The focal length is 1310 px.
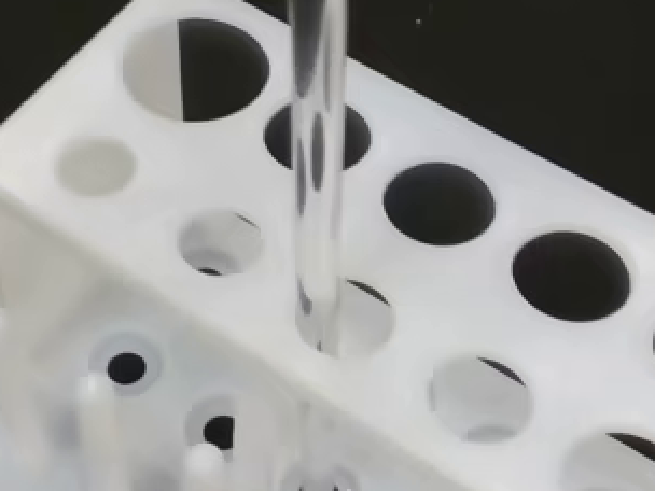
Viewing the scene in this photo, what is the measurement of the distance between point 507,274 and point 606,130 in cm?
14.8

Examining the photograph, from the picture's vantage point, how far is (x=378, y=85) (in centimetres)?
27.2

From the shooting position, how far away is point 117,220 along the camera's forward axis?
250 millimetres

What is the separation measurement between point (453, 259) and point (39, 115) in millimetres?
88

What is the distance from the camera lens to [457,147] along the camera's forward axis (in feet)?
0.869

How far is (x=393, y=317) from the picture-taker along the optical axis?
244mm

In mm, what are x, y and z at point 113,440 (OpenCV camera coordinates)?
(-44, 40, 264)

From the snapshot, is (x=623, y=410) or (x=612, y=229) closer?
(x=623, y=410)

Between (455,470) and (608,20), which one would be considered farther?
(608,20)

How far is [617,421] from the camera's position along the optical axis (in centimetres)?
23.2

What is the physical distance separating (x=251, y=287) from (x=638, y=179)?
0.166m

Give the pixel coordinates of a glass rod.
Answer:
(313, 72)

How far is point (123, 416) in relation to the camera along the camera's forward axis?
319 millimetres

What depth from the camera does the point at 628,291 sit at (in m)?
0.249

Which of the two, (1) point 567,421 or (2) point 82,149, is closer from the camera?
(1) point 567,421

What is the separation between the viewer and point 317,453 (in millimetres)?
306

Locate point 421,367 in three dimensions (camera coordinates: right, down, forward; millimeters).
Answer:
(17, 22, 236)
